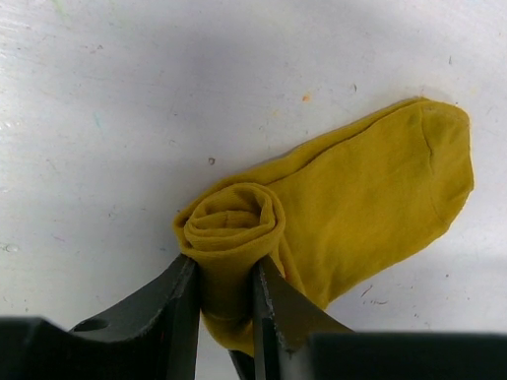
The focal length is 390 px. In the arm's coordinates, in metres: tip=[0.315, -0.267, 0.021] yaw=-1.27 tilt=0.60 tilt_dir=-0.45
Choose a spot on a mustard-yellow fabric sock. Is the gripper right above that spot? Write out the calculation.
Mustard-yellow fabric sock: at (361, 196)
Where the gripper would land: (228, 255)
Error right in the picture ≈ 0.066 m
Error up in the picture ≈ 0.011 m
Picture right, in the arm's axes = (cos(yaw), sin(yaw)) = (cos(-1.27), sin(-1.27)) = (0.296, -0.955)
Picture up, in the arm's axes = (-sin(yaw), cos(yaw)) = (0.955, 0.296)
Move = error right × picture right + error up × picture up = 0.066 × (0.296, -0.955) + 0.011 × (0.955, 0.296) = (0.030, -0.060) m
Goal = tip + move = (0.315, -0.267) + (0.030, -0.060) = (0.345, -0.327) m
Length of the move = √(0.030² + (-0.060)²) = 0.067 m
Lined up (within 0.02 m)? 0.067 ≥ 0.02, so no
